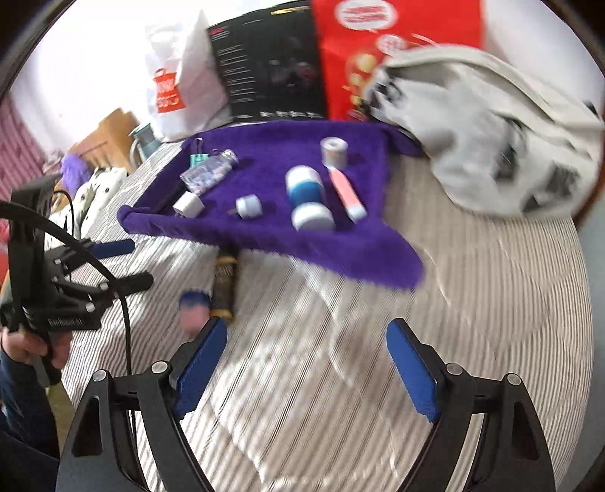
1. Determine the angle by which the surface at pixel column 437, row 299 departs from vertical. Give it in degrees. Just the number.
90
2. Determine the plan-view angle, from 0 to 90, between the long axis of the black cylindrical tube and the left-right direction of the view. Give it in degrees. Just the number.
88
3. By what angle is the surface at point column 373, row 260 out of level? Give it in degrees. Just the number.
64
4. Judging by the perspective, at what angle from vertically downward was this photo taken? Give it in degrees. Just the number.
36
